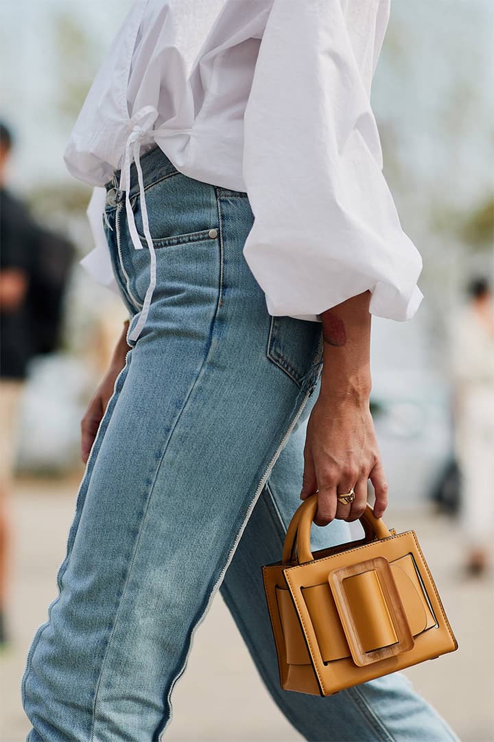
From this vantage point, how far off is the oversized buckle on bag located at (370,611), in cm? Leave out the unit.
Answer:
145.4
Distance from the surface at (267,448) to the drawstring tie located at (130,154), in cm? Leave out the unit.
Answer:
34.0
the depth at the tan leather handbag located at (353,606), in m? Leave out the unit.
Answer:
1.454
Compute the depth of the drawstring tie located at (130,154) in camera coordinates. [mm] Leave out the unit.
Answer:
1484
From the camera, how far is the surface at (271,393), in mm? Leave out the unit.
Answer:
1436
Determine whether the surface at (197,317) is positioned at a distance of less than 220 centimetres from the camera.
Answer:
yes
